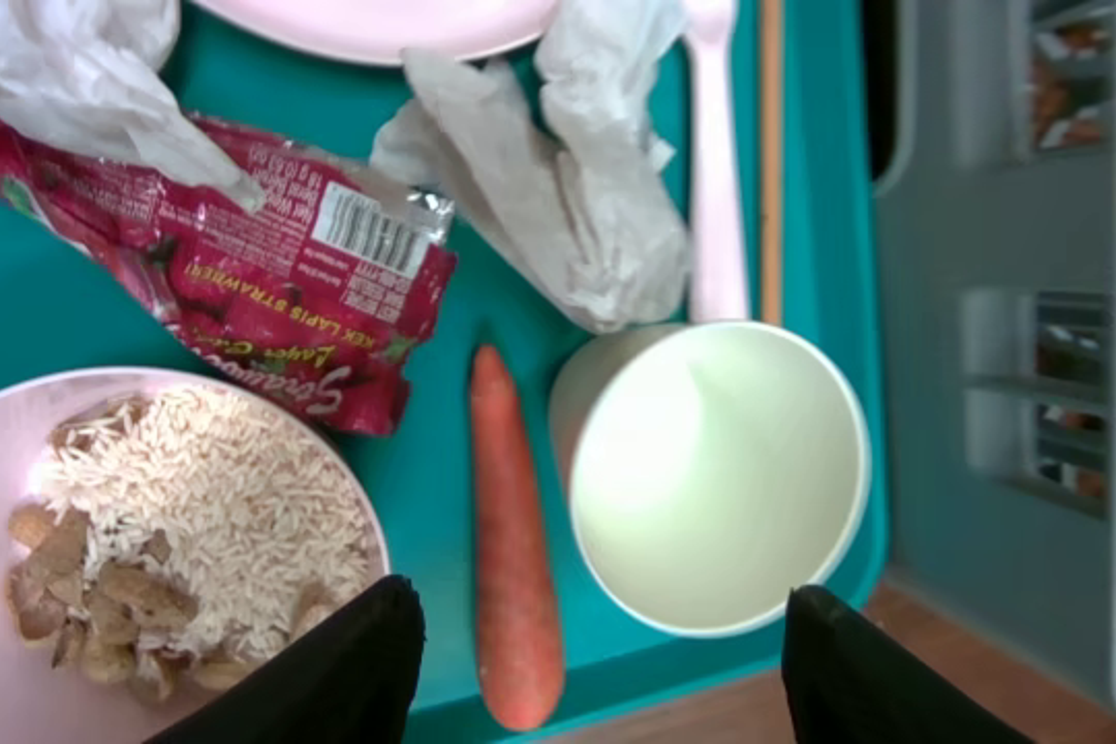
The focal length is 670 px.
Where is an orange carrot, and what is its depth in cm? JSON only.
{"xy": [517, 631], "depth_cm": 21.7}
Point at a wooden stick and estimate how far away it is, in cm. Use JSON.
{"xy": [776, 300], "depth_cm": 24.1}
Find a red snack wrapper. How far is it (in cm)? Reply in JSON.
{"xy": [294, 288], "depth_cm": 19.2}
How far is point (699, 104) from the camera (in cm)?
21.8
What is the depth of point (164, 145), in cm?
15.1
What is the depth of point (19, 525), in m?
0.18
